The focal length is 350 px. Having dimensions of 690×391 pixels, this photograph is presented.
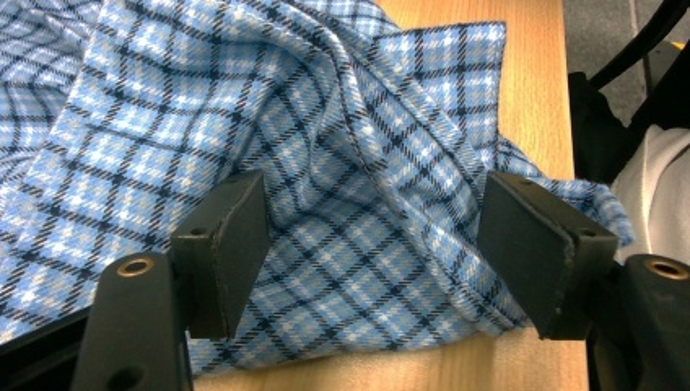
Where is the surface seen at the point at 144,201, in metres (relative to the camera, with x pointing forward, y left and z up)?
(0.098, 0.056, -0.001)

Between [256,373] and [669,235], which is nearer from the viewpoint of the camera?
[256,373]

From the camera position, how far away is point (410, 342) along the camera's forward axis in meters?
0.10

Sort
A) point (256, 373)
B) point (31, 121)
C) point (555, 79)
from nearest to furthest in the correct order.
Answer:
point (256, 373)
point (31, 121)
point (555, 79)

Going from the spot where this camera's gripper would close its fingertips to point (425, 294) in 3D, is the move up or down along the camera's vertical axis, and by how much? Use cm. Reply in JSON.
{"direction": "down", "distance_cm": 2.6}

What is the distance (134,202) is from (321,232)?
0.05 m

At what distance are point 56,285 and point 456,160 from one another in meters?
0.12

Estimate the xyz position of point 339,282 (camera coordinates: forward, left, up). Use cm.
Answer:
(10.2, 0.2, -2.5)

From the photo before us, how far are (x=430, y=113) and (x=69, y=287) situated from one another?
111mm

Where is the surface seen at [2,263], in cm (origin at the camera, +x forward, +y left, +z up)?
(9.2, 9.0, -1.8)

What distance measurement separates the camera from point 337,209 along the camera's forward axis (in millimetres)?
108

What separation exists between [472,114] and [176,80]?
0.303 ft

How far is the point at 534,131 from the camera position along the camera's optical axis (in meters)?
0.13

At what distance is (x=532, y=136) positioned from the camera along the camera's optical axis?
0.13 meters

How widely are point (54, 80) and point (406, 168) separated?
122 millimetres

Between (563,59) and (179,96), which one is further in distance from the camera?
(563,59)

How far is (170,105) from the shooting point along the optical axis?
0.10 metres

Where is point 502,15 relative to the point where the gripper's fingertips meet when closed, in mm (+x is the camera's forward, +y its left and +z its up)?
(47, -61, 83)

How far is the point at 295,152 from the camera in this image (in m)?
0.10

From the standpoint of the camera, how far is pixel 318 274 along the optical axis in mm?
103

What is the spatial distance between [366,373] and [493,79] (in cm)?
9.7

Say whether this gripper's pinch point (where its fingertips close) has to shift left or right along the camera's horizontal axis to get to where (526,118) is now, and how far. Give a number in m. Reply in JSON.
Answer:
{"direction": "right", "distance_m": 0.059}

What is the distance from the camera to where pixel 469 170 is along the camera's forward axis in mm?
110

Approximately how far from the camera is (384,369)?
0.10 metres

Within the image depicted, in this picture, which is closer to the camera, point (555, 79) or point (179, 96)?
point (179, 96)

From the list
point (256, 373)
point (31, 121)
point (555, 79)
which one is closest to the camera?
point (256, 373)

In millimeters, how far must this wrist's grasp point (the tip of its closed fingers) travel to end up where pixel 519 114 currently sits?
69
